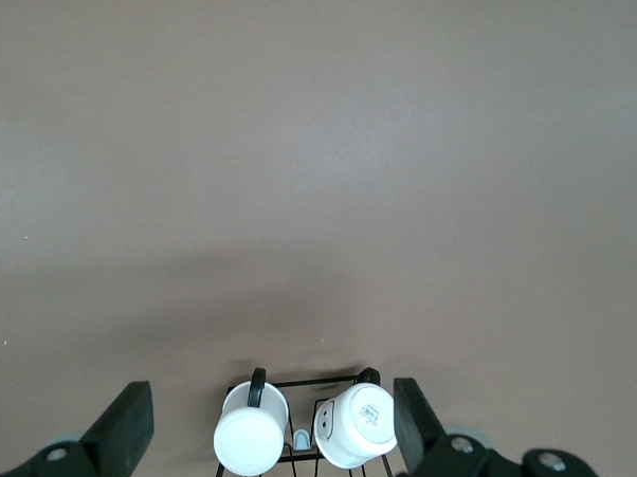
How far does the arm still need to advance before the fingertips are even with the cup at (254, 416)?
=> Close to 32.2 cm.
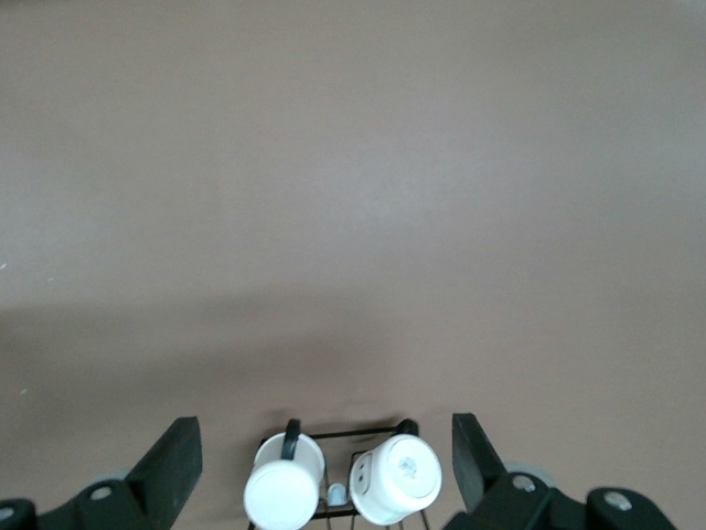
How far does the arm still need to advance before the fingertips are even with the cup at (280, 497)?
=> Close to 31.2 cm.
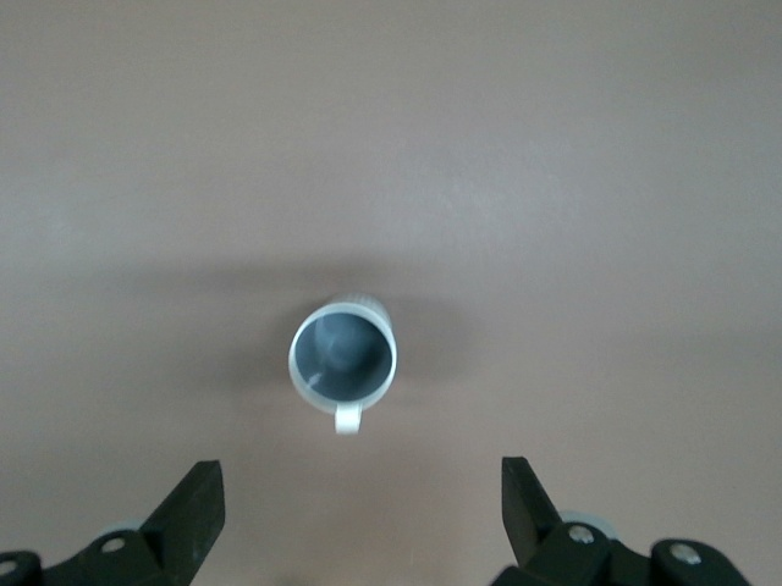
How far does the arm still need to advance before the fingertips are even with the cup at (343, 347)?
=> Close to 28.5 cm.
